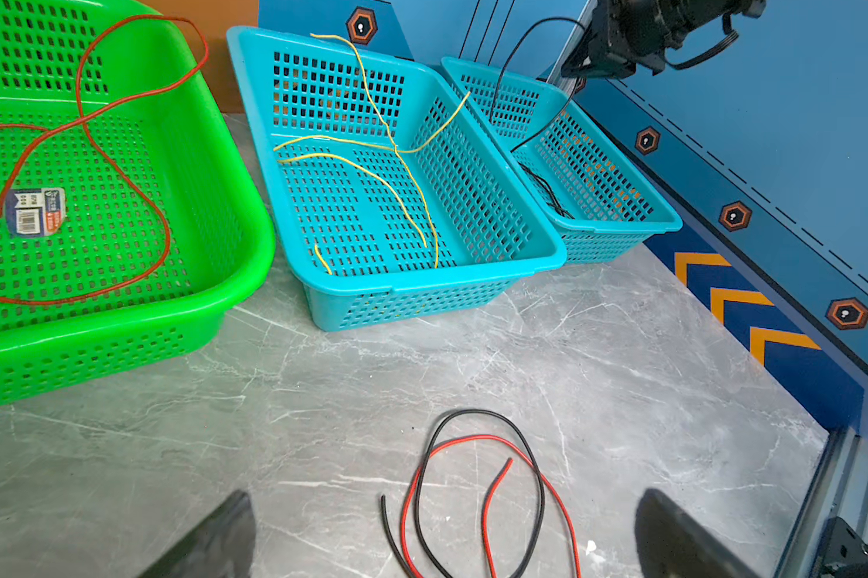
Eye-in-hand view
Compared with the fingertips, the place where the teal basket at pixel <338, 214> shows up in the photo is higher.
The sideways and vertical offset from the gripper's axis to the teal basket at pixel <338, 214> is 126 millimeters left and 42 millimeters down.
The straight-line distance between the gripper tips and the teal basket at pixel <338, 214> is 396 millimeters.
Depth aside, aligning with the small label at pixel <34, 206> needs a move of 335 millimeters left and 1 millimeter up.
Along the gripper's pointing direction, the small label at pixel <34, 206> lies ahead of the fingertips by 249 millimeters.
